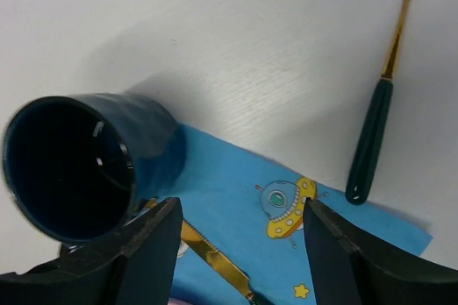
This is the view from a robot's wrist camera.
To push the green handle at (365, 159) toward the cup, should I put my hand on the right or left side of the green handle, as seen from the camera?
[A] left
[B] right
B
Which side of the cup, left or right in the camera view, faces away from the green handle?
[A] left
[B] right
A
